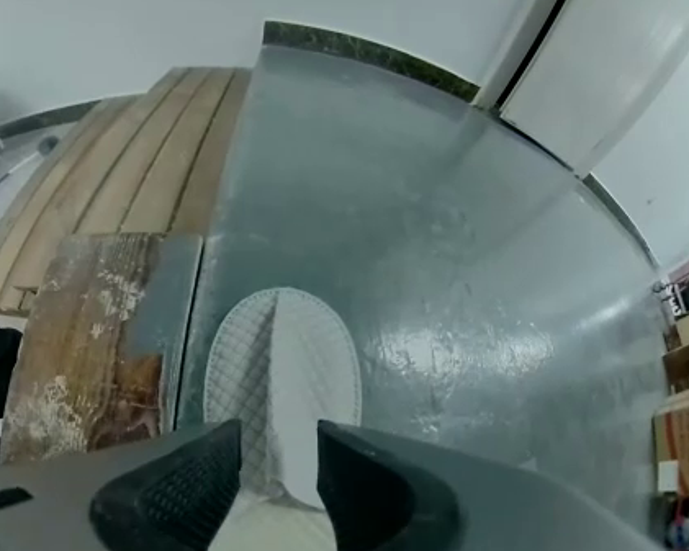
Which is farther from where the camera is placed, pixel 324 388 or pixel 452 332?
pixel 452 332

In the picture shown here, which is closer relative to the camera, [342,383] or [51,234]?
[342,383]

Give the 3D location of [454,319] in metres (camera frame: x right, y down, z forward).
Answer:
(0.121, 0.046, 0.269)

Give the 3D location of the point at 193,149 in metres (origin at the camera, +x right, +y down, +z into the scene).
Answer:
(-0.292, -0.271, 0.419)

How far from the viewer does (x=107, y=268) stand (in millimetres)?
164

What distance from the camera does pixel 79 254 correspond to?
0.159m

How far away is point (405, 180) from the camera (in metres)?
0.382

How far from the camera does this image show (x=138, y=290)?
167mm

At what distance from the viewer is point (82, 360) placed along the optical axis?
119 millimetres

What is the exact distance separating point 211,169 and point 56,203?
0.308 meters

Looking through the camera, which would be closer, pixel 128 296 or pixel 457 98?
pixel 128 296

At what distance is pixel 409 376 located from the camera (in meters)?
0.214

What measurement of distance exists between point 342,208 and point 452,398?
0.233 m

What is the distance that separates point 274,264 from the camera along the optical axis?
22.5 cm

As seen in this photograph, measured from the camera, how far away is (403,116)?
21.88 inches

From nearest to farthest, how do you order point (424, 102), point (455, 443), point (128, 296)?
point (128, 296) < point (455, 443) < point (424, 102)

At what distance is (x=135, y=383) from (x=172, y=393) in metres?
0.033

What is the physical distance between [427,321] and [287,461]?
18.6 cm

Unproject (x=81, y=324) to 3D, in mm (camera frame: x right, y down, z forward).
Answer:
(-221, 38, 131)

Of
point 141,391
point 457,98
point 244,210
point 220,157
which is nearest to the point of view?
point 141,391

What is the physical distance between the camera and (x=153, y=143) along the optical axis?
39.7cm

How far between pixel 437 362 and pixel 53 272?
1.308ft

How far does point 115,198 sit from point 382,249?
43.7 cm
